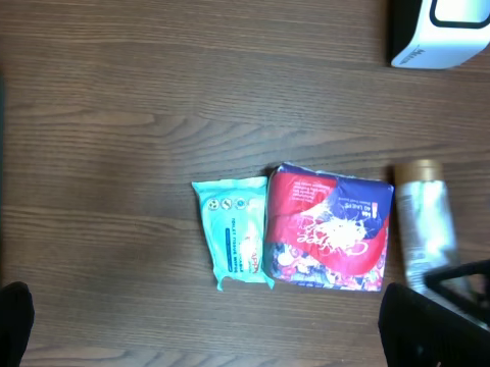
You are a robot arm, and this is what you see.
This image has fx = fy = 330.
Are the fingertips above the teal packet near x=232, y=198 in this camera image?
No.

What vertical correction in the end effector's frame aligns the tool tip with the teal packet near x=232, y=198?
Move the gripper 10.8 cm down.

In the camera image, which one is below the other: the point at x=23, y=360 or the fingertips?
In the camera image, the point at x=23, y=360 is below the fingertips.

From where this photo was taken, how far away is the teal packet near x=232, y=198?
Roughly 37.8 cm.

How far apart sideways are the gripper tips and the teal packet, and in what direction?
Something like 3.6 cm to the right.

